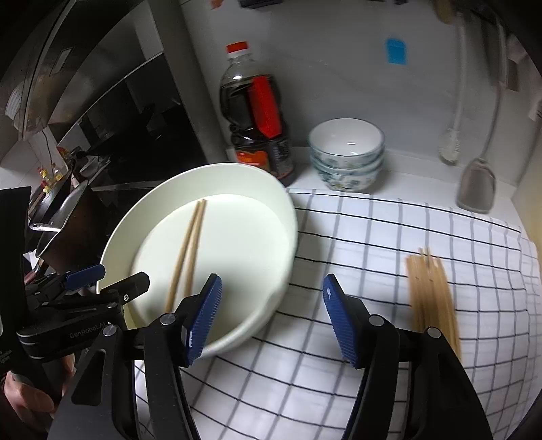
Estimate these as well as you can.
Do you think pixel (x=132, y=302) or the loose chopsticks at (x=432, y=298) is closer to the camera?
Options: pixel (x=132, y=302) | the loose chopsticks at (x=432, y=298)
the loose chopsticks at (x=432, y=298)
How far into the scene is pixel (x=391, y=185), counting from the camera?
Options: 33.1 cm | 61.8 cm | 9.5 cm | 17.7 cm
33.1 cm
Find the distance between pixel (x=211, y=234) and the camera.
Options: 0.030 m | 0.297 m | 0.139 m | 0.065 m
0.297 m
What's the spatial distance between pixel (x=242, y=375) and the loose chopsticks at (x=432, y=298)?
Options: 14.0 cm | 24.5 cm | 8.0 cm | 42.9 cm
24.5 cm
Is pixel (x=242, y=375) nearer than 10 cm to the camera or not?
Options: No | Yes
No
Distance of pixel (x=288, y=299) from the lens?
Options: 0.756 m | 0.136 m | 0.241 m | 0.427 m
0.241 m
